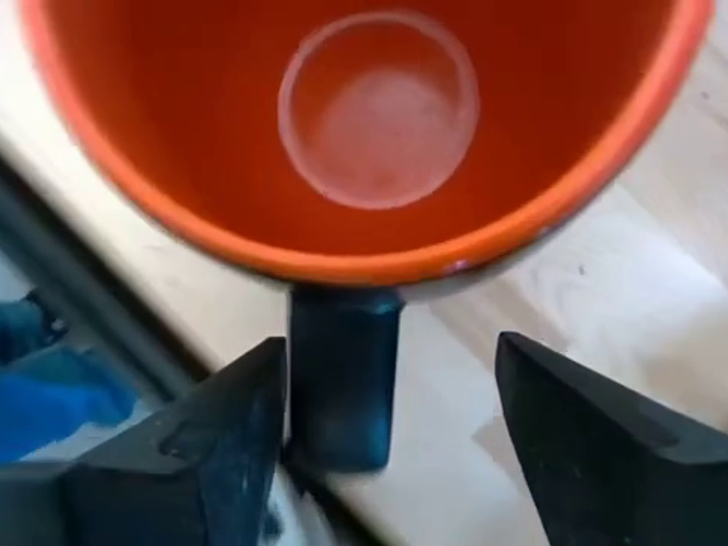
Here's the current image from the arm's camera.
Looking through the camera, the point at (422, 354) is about 17.0 cm away.
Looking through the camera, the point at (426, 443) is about 17.3 cm away.
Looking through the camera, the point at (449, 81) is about 15.6 cm away.
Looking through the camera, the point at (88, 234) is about 17.8 cm away.
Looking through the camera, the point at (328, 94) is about 15.8 cm away.
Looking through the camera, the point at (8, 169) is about 17.9 cm away.
